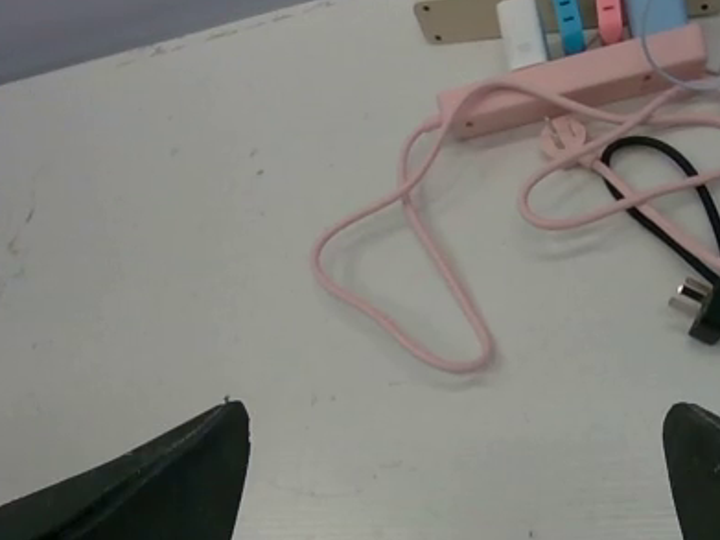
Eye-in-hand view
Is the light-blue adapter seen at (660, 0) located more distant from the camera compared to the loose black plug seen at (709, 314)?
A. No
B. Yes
B. Yes
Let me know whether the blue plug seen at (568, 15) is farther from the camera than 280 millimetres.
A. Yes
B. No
A. Yes
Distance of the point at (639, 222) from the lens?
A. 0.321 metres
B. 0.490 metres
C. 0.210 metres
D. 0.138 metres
B. 0.490 metres
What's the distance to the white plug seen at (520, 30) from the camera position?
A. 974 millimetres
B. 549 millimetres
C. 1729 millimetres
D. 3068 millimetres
B. 549 millimetres
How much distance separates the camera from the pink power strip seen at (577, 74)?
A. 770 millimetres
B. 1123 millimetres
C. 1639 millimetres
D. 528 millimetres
D. 528 millimetres
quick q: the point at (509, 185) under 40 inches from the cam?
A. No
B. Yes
B. Yes
